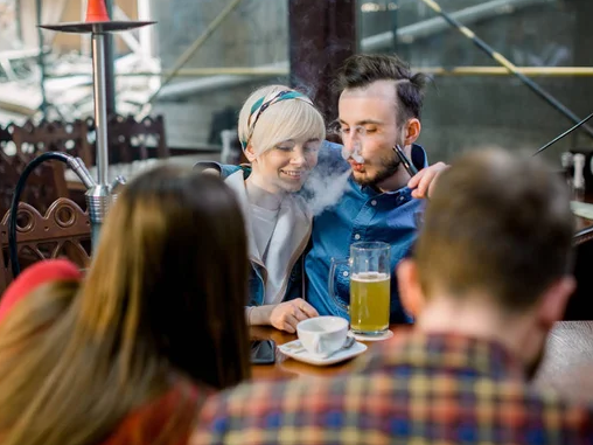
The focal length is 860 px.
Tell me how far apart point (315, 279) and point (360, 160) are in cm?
33

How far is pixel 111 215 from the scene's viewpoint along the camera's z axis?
1.02 meters

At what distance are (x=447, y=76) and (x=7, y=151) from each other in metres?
3.82

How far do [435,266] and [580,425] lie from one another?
0.21m

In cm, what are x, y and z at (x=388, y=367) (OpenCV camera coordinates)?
(9, 14, 81)

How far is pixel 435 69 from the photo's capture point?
602cm

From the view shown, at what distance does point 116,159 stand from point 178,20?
143cm

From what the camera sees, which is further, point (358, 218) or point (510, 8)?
point (510, 8)

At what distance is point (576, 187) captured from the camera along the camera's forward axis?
3935 mm

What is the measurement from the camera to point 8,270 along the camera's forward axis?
2105 millimetres

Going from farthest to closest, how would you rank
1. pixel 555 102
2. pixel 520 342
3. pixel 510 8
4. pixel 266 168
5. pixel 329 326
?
1. pixel 510 8
2. pixel 555 102
3. pixel 266 168
4. pixel 329 326
5. pixel 520 342

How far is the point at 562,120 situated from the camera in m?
5.32

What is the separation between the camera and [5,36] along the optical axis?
753 cm

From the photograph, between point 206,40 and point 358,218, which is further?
point 206,40

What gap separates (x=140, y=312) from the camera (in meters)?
0.99

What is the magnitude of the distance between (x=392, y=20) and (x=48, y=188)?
3.10 meters

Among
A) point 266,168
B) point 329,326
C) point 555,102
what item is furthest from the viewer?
point 555,102

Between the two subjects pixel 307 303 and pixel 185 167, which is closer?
pixel 185 167

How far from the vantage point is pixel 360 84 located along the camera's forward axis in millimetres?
2278

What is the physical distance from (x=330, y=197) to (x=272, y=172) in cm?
21

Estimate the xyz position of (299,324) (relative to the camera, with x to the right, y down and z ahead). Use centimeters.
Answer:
(1, 21, 179)

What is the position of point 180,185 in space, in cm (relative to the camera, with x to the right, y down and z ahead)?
(-14, -4, 101)

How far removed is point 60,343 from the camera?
101 cm
